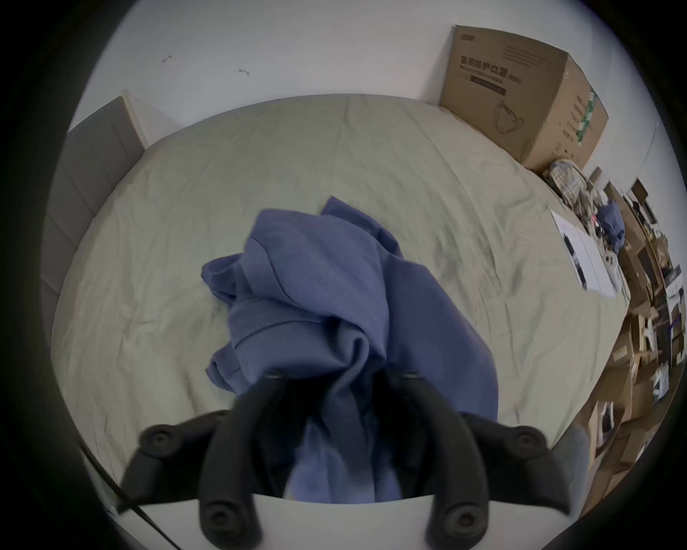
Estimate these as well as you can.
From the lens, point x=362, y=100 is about 58 cm away.
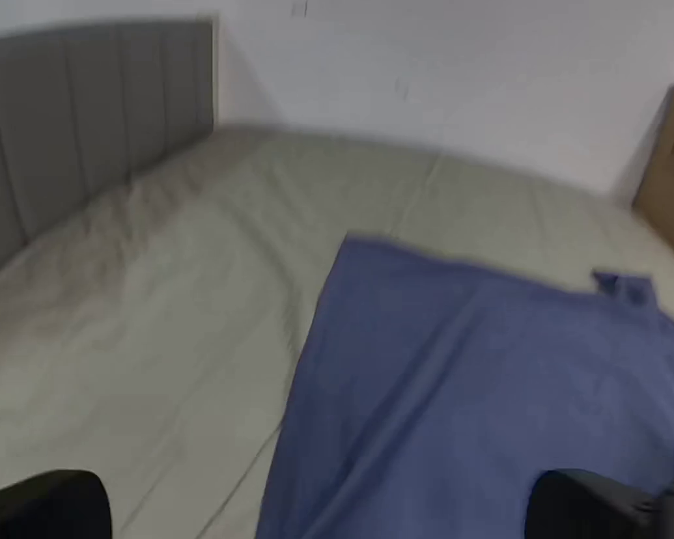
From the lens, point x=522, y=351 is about 39 cm away.
